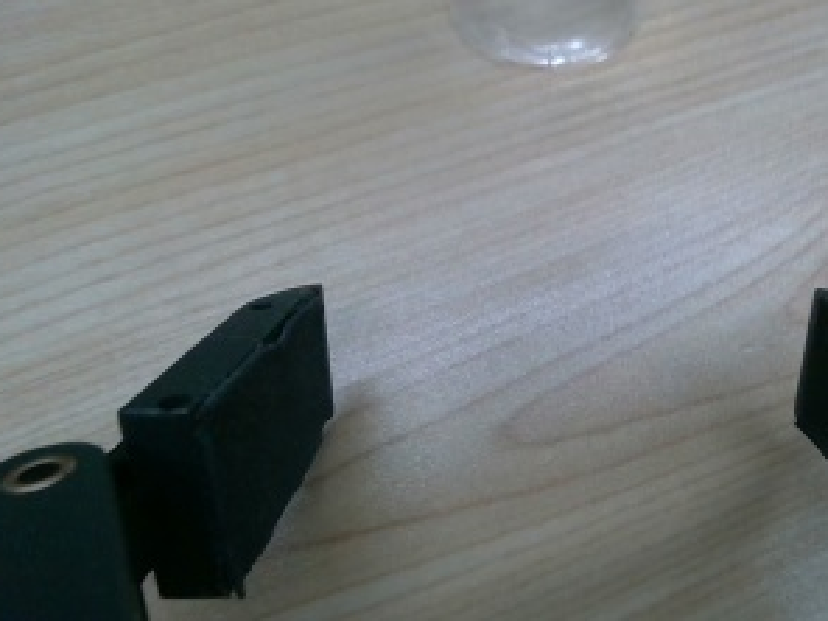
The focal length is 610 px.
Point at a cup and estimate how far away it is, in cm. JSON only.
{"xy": [544, 4], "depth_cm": 15.5}
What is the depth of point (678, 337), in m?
0.114
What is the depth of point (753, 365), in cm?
11.2
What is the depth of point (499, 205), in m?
0.128
